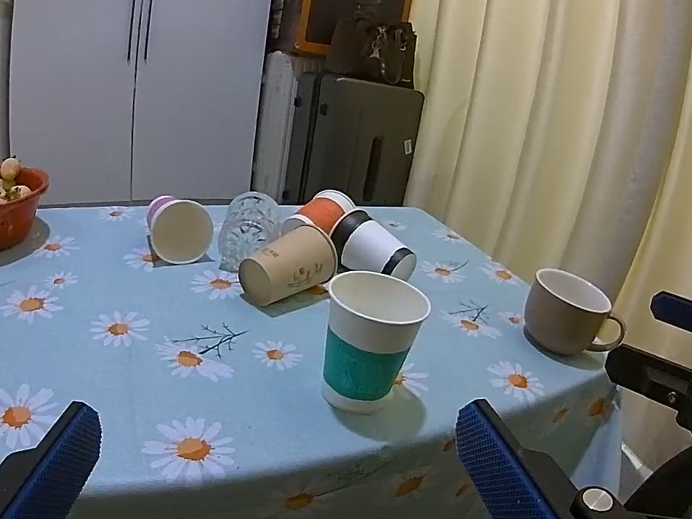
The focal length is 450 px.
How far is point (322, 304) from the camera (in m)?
0.48
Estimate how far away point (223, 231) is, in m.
0.50
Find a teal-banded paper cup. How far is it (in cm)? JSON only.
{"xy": [369, 374], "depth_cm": 30.9}
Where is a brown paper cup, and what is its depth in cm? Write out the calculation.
Location: (301, 259)
Endpoints: (240, 282), (332, 246)
Size in pixels = sqrt((332 - 240)**2 + (282 - 246)**2) = 99 px
True size ~ 10.4 cm
Depth = focal length * true size / size in pixels = 450 * 10.4 / 99 = 47.3 cm
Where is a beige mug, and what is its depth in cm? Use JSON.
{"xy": [566, 309], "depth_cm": 40.0}
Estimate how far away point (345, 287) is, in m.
0.34
